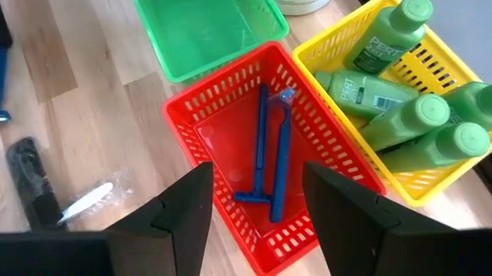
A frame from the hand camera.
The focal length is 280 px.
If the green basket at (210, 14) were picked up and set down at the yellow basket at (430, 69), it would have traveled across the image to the right.
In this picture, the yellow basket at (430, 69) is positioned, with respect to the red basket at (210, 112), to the right.
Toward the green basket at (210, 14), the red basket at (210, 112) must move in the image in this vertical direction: up.
